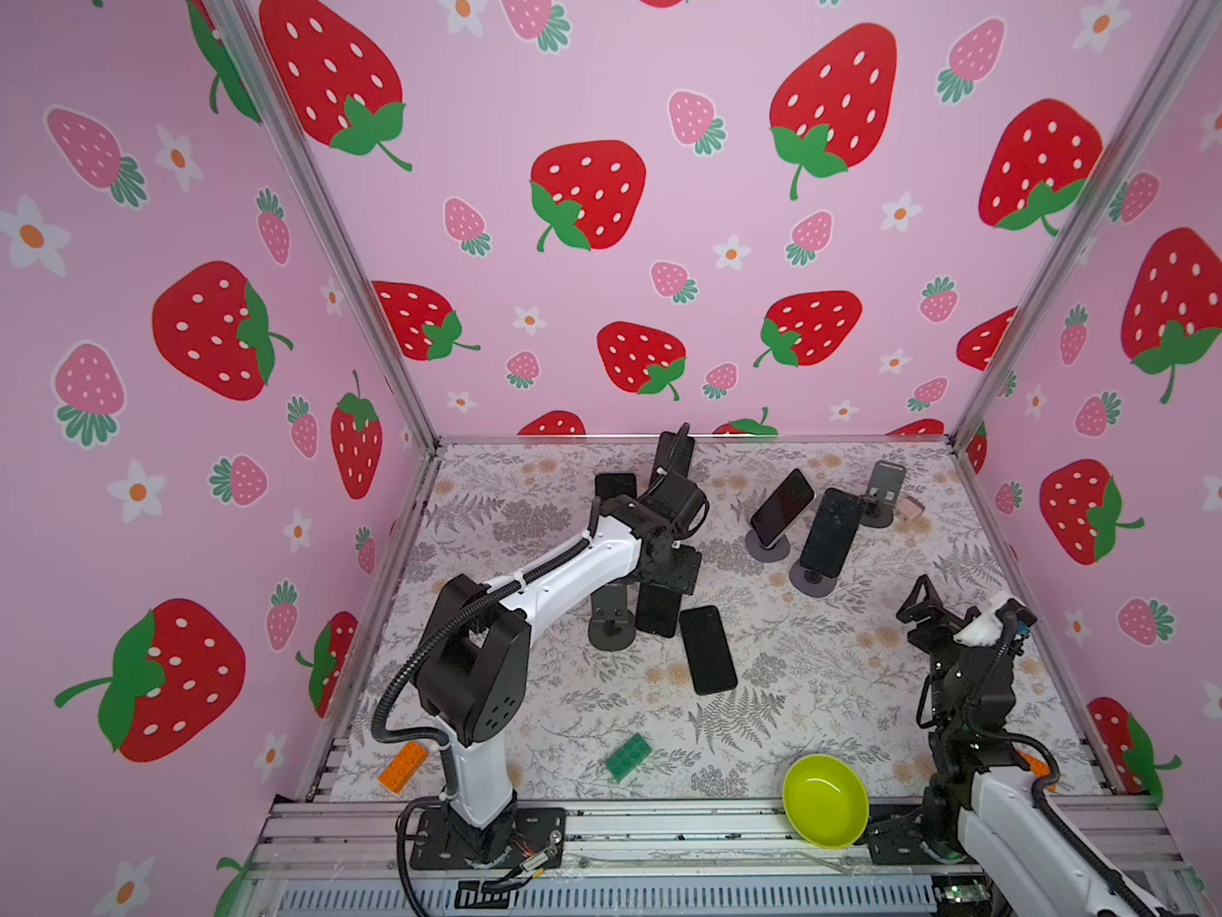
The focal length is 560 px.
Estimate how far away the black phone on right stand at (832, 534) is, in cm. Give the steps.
Actual size ~ 15.2 cm
Endpoints: (817, 576), (846, 491)
Size in pixels = sqrt((846 - 817)**2 + (576 - 491)**2) = 90 px
Distance from the camera = focal length * actual size / size in pixels = 560 * 15.2 / 90 = 94.6 cm
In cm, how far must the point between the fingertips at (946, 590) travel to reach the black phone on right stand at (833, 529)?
19.3
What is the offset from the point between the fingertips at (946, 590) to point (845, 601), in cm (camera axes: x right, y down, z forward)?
-9.9, 4.7, 16.0
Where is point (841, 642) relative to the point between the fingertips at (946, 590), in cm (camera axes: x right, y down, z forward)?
-12.2, 10.6, 11.0
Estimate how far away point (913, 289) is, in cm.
100.5
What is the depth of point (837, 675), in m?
0.90
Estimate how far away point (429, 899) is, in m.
0.71
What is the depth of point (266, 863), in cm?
74.2
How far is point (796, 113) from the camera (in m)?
0.79
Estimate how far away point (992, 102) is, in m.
0.78
